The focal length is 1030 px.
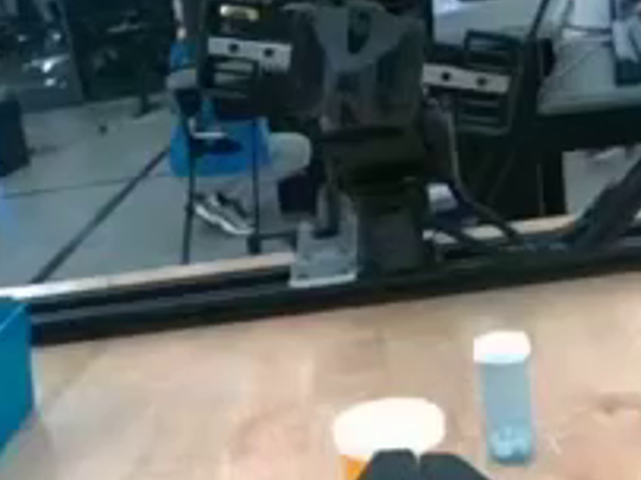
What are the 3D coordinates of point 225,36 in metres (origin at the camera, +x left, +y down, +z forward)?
(0.054, -0.115, 0.594)

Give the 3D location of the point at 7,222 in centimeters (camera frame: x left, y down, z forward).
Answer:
(112.7, -5.7, 371.2)

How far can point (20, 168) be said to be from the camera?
163.78 inches

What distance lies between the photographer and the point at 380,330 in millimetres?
709

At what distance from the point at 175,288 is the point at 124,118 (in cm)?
346.8

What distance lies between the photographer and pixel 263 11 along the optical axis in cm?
59.1

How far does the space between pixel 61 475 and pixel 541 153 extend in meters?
0.735

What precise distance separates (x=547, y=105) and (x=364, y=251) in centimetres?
44.0

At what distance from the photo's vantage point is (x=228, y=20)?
593 millimetres

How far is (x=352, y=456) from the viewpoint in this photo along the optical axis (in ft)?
1.295

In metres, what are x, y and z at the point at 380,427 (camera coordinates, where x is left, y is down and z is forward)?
(-0.024, 0.076, 0.405)

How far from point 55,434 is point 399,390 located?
0.686ft

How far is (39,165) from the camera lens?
4.152 m

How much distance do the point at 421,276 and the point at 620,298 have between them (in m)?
0.144

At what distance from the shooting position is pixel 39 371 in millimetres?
724

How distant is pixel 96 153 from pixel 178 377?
3.517 m

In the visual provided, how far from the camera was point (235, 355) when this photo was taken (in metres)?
0.701

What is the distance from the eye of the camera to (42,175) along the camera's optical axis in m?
4.095
